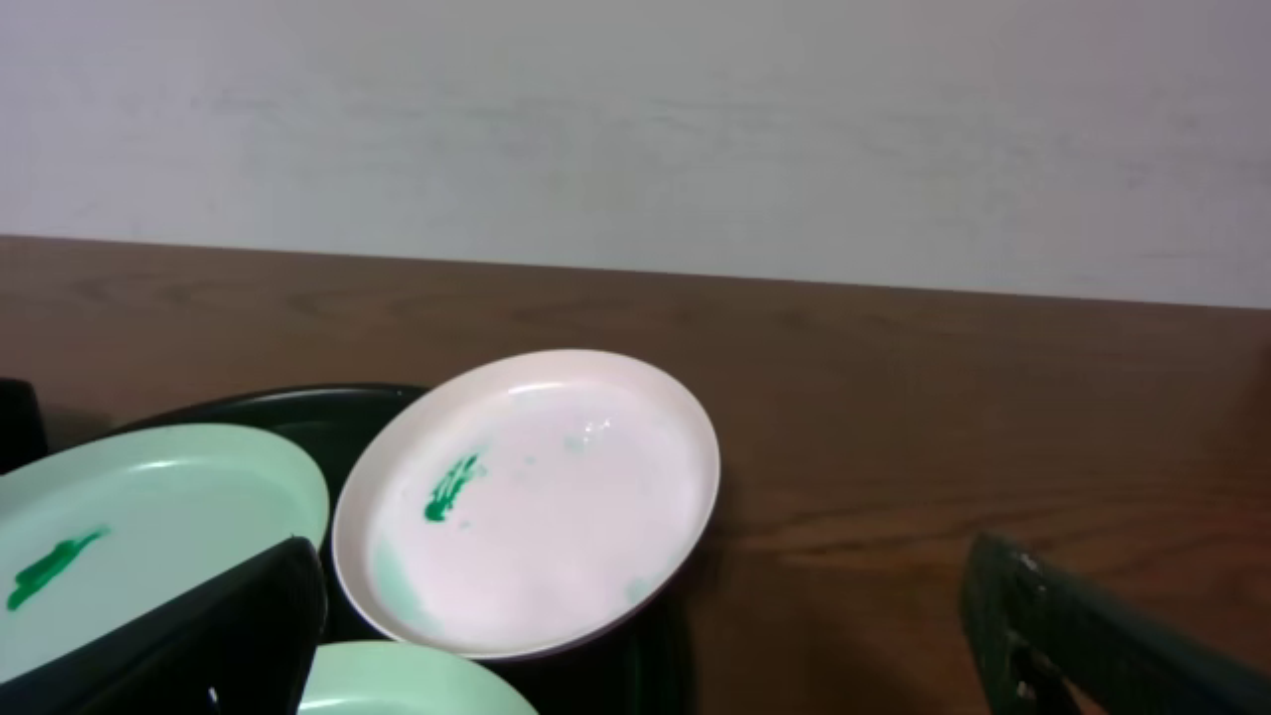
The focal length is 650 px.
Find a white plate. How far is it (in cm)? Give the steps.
Position in the image: (527, 501)
Edges: (354, 605), (702, 406)
Apparent size = sqrt((702 - 354)^2 + (605 - 406)^2) = 401 px
Physical size: about 18.0 cm
Distance = focal length * physical size / apparent size = 650 * 18.0 / 401 = 29.2 cm
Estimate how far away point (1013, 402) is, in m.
0.43
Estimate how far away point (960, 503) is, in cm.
34.8
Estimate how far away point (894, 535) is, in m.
0.33
